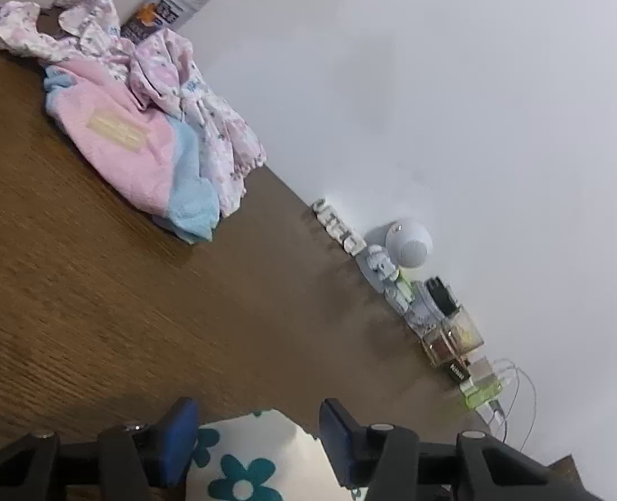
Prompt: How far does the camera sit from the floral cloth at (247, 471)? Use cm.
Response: 14 centimetres

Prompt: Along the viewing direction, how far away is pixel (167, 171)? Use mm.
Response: 282 millimetres

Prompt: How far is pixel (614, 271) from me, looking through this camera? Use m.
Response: 0.89 metres

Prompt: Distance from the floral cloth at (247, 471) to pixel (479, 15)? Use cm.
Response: 69 centimetres

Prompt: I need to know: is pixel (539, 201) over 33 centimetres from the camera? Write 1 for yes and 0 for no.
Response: 1

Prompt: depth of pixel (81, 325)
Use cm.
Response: 18 centimetres

